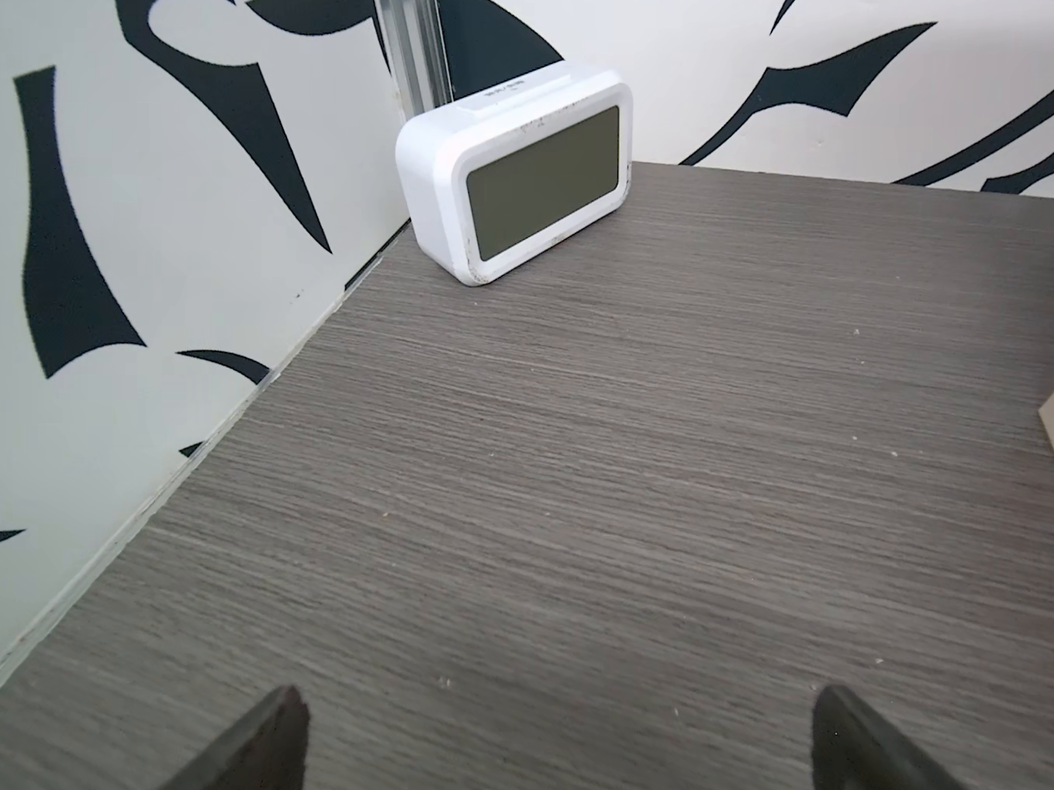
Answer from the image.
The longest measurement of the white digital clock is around 141 mm.
